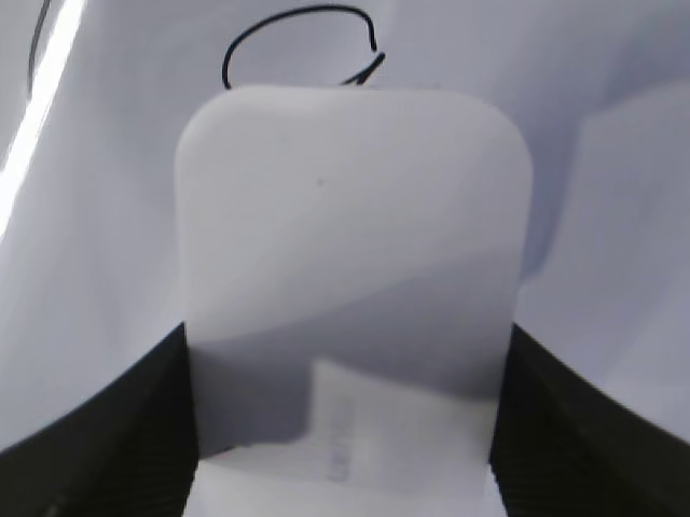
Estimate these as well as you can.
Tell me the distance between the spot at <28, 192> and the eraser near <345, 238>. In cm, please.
About 18.9 centimeters.
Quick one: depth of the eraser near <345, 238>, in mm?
Its depth is about 95 millimeters.
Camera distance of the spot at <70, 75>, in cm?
The camera is 21.4 centimeters from the spot at <70, 75>.
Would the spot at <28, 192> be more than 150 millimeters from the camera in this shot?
yes
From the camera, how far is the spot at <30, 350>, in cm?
The camera is 24.3 centimeters from the spot at <30, 350>.
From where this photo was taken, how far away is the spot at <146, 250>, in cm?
That's 22.8 centimeters.
